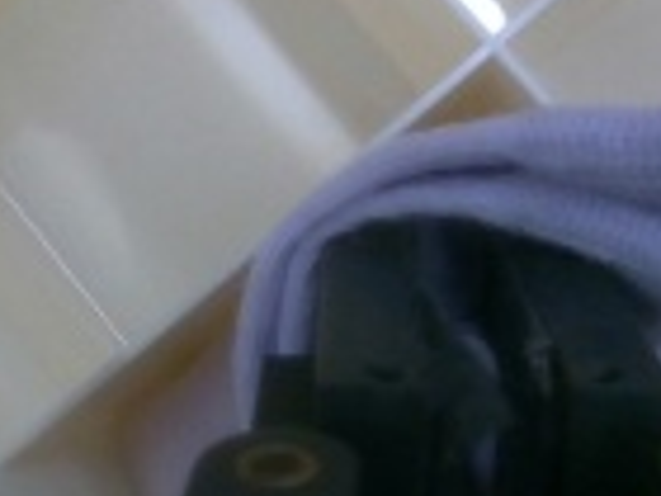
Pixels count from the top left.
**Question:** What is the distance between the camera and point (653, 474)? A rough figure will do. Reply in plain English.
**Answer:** Point (653, 474) sits 7 centimetres from the camera.

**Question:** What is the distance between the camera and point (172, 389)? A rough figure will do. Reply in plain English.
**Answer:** Point (172, 389) sits 14 centimetres from the camera.

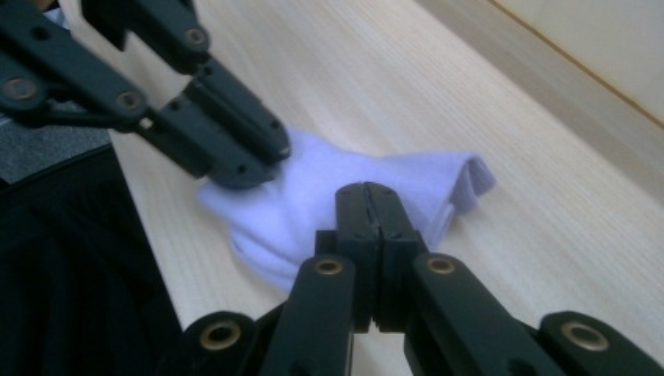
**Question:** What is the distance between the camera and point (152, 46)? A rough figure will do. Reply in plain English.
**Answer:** Point (152, 46) sits 12 centimetres from the camera.

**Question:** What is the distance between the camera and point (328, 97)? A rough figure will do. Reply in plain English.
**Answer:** Point (328, 97) sits 17 centimetres from the camera.

